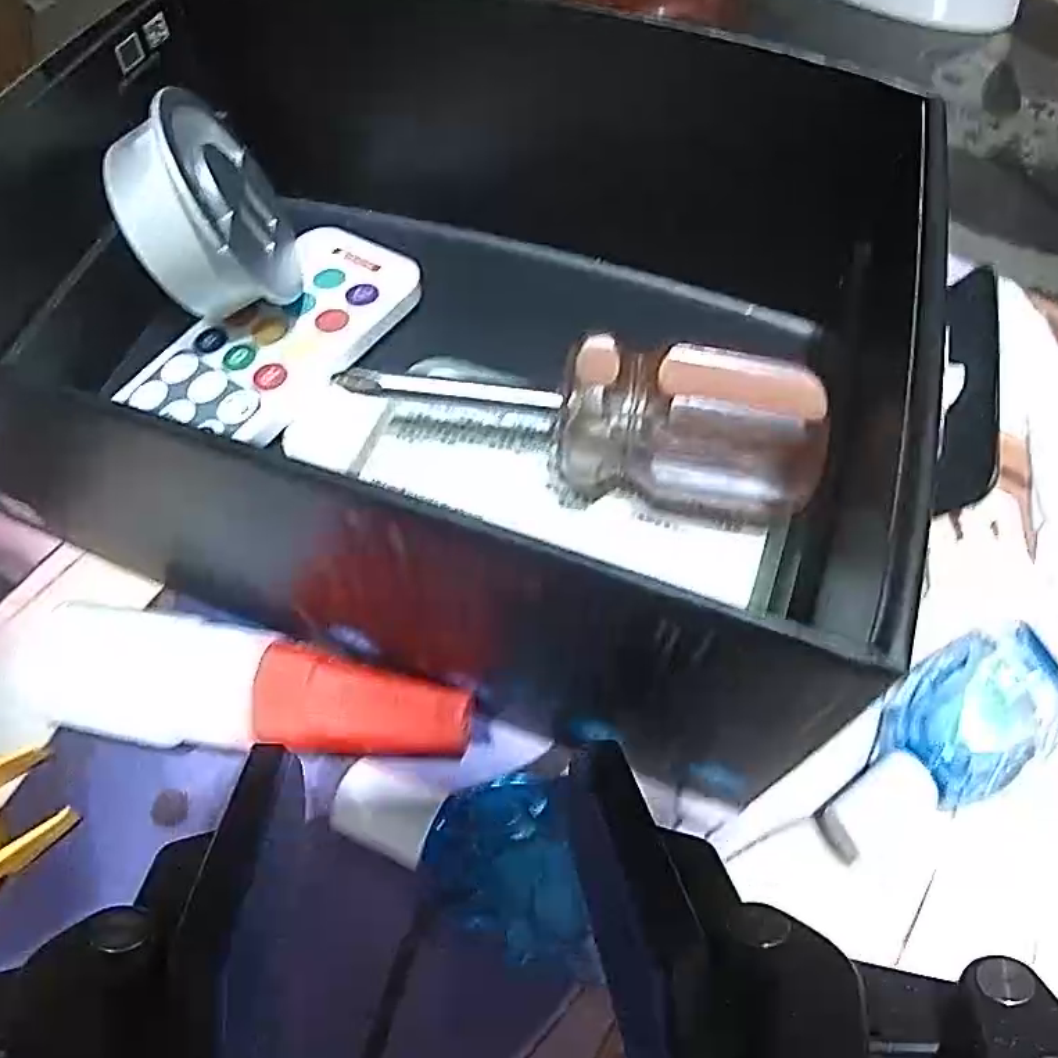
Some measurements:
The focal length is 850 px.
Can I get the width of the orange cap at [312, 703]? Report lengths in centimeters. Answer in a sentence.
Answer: The true width of the orange cap at [312, 703] is 1.4 centimeters.
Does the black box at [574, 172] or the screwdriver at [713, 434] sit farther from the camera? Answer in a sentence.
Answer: Of the black box at [574, 172] and the screwdriver at [713, 434], the one with the larger depth is the black box.
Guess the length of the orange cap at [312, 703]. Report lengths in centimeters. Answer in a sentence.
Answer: Based on the photo, the length of the orange cap at [312, 703] is estimated at 3.7 centimeters.
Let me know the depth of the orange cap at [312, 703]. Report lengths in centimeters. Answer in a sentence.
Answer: The scene depth at the orange cap at [312, 703] is 13.8 centimeters.
